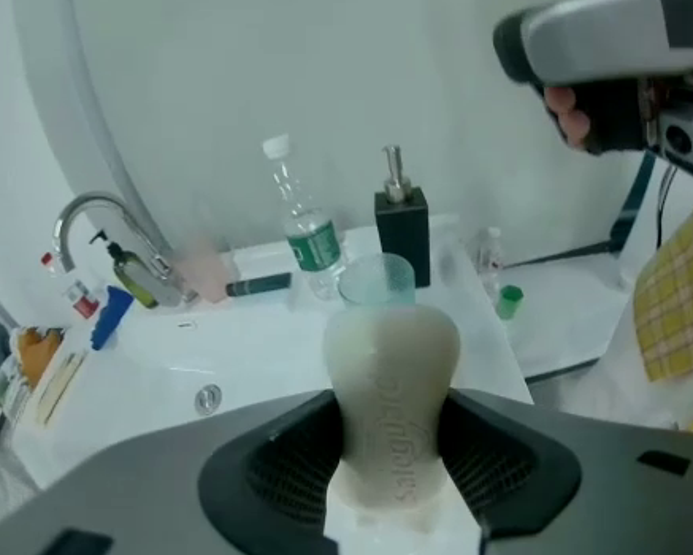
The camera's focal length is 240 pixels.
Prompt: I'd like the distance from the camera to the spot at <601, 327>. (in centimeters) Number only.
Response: 47.5

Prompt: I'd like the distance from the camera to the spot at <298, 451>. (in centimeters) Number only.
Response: 6.6

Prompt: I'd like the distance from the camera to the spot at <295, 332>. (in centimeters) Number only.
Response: 34.8

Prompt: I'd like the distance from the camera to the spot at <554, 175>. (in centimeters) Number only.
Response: 45.1

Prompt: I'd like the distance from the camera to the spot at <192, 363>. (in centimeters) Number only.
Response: 45.5

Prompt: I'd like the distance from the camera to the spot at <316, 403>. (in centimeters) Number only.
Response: 8.0

